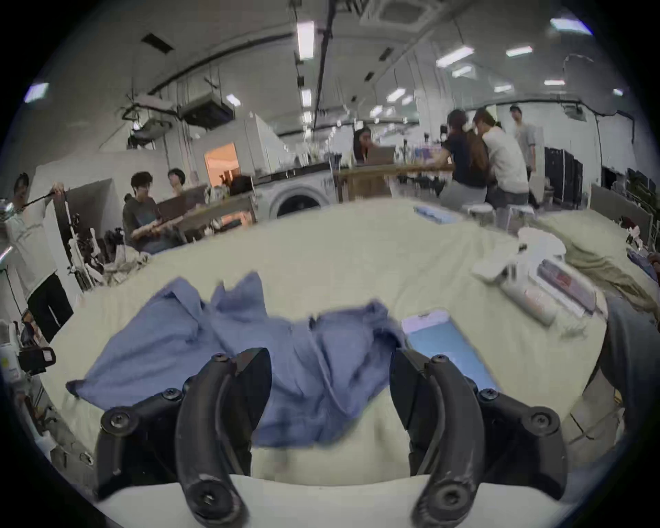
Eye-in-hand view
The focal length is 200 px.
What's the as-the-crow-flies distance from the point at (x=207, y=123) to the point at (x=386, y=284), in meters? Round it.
Around 6.70 m.
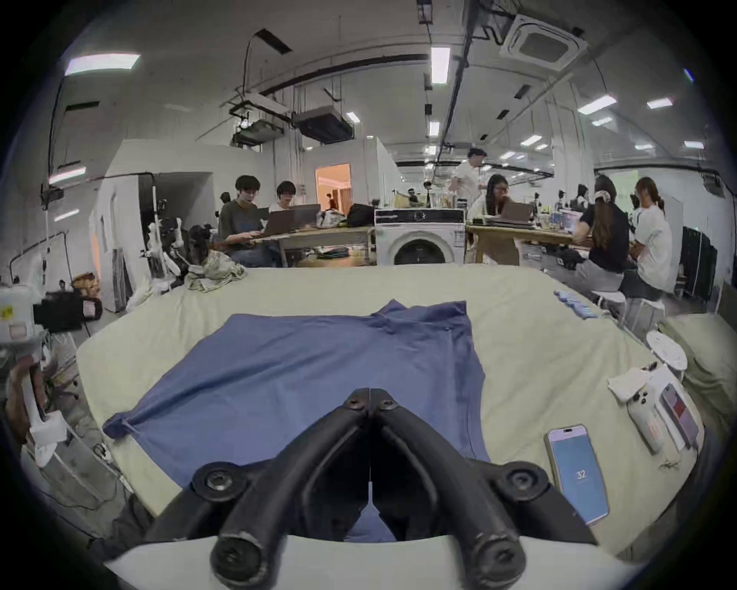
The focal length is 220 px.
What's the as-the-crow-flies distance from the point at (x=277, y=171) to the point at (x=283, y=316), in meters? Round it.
Around 6.55 m.
